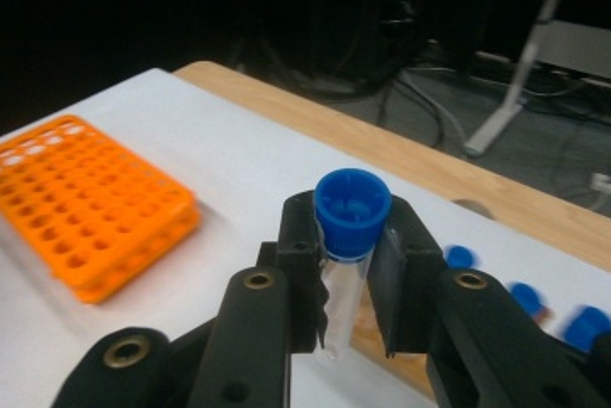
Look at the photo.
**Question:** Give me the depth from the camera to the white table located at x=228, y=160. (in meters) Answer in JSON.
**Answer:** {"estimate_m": 0.449}

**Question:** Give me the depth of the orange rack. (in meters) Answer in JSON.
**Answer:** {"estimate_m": 0.334}

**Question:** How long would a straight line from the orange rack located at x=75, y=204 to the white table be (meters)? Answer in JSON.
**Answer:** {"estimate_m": 0.171}

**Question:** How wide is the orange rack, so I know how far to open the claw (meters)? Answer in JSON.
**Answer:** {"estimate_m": 0.125}

